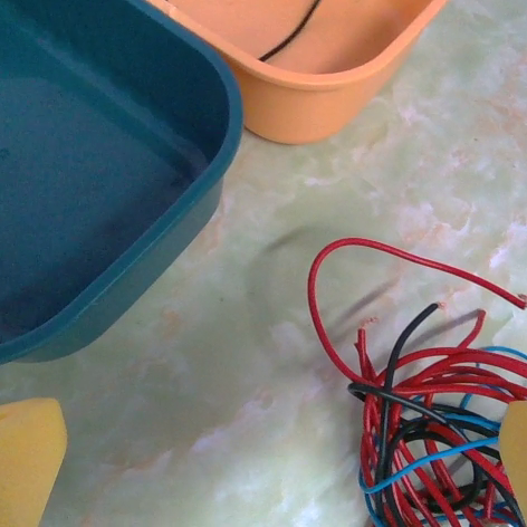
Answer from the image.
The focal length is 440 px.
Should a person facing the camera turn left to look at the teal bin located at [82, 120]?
no
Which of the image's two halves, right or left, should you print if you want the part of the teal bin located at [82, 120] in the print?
left
